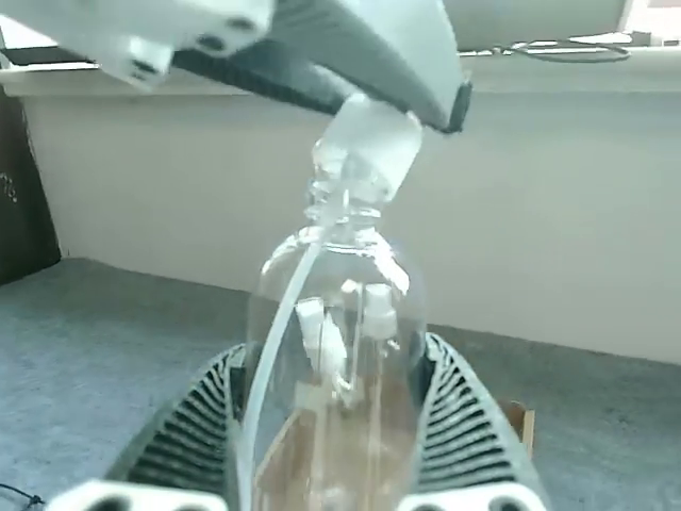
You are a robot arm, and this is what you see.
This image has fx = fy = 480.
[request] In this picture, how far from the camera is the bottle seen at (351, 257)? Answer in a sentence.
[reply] The camera sees the bottle seen at (351, 257) at a depth of 4.6 in.
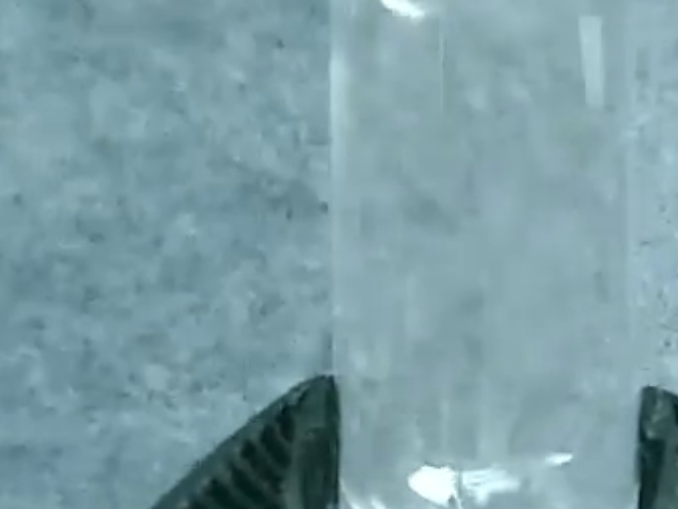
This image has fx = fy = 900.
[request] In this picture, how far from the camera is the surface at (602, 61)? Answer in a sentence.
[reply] The camera sees the surface at (602, 61) at a depth of 8.3 in.
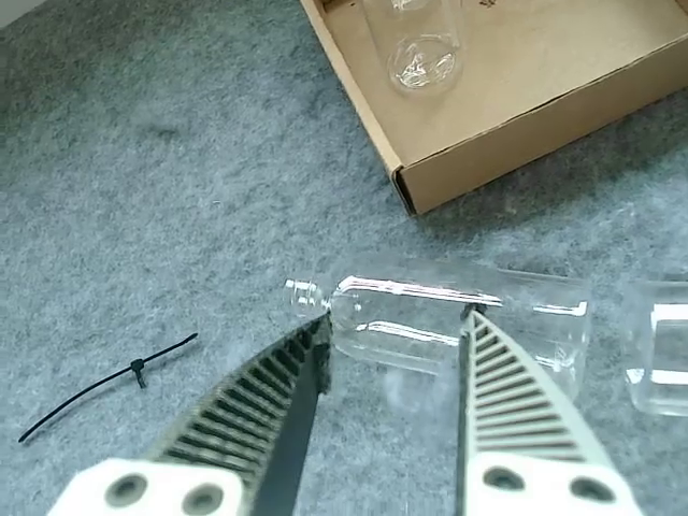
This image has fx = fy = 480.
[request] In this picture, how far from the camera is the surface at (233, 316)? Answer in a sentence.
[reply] The camera sees the surface at (233, 316) at a depth of 9.1 in.
